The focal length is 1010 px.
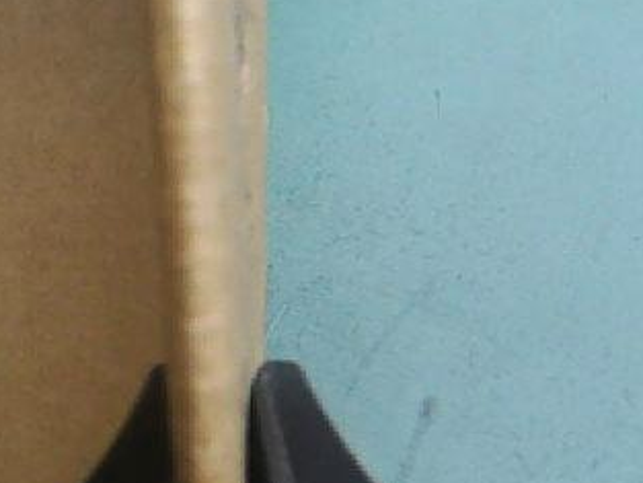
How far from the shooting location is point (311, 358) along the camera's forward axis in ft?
1.423

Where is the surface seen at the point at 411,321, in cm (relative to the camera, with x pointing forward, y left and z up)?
(44.1, -3.8, -3.4)

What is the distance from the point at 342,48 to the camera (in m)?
0.482

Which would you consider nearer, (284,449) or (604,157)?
(284,449)

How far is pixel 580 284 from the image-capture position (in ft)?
1.479

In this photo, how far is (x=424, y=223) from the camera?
45.6 cm

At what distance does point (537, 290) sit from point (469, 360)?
43mm

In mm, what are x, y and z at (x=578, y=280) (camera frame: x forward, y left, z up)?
(452, -109, -16)

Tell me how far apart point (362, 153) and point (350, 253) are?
4.9 centimetres

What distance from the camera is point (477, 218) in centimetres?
45.8

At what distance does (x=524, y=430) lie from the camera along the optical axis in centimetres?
43.0

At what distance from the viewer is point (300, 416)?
106 millimetres

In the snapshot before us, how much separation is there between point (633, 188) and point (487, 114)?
0.231 ft

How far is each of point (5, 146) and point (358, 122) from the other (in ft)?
1.023

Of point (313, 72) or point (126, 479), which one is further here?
point (313, 72)

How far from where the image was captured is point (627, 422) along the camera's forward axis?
17.08 inches

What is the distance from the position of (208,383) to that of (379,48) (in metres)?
0.412

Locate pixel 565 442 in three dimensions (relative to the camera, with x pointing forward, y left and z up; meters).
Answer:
(0.430, -0.097, -0.080)

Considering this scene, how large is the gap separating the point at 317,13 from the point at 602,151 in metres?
0.146

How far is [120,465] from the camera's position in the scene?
0.307 ft
